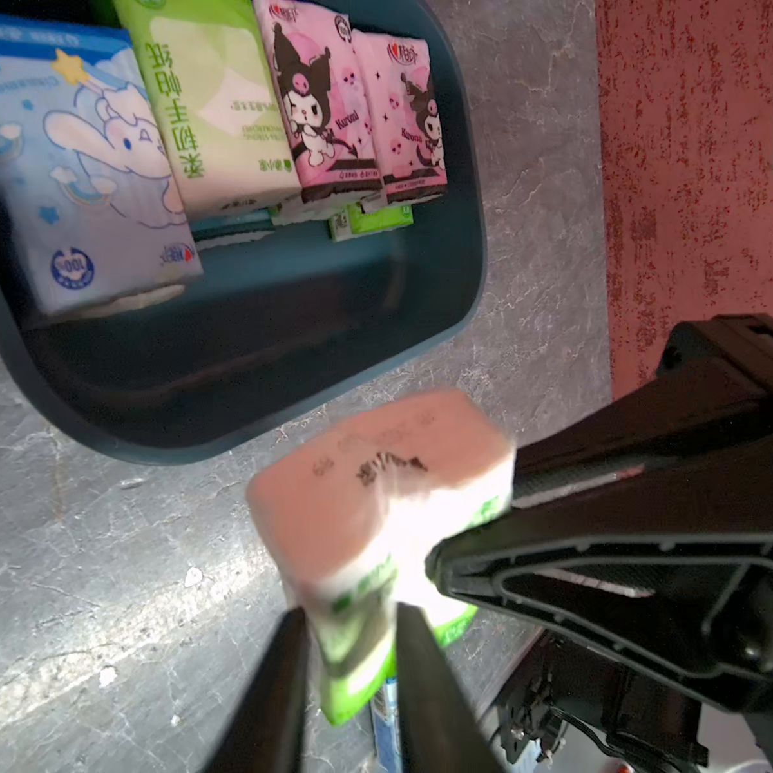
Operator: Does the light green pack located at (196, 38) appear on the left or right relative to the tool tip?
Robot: left
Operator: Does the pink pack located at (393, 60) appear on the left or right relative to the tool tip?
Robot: right
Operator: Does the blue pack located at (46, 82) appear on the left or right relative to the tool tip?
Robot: left
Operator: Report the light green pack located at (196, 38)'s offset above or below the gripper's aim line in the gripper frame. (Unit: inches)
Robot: up by 4.7 inches
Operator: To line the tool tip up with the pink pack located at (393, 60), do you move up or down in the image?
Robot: up
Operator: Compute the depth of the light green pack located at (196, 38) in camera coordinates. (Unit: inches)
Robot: 5.9 inches
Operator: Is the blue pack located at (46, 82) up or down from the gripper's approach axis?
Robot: up
